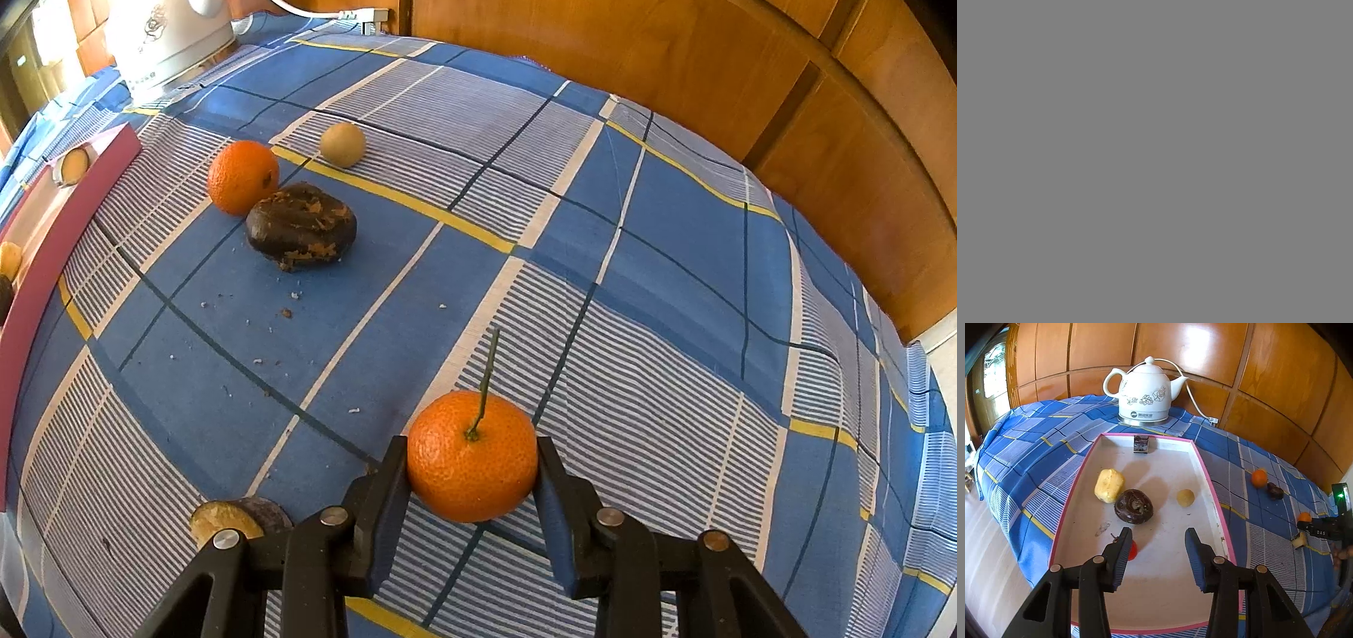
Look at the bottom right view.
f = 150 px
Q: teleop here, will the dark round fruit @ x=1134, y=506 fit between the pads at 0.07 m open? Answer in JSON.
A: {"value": true}
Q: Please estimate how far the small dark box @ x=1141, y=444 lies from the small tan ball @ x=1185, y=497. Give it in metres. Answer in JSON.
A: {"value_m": 0.127}
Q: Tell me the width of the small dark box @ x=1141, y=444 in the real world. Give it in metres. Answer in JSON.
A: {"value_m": 0.027}
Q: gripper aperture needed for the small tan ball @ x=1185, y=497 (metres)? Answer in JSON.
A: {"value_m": 0.025}
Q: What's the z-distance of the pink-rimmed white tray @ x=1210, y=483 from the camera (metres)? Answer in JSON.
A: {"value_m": 0.210}
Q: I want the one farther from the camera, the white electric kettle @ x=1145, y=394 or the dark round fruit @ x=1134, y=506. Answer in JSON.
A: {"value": "white electric kettle"}
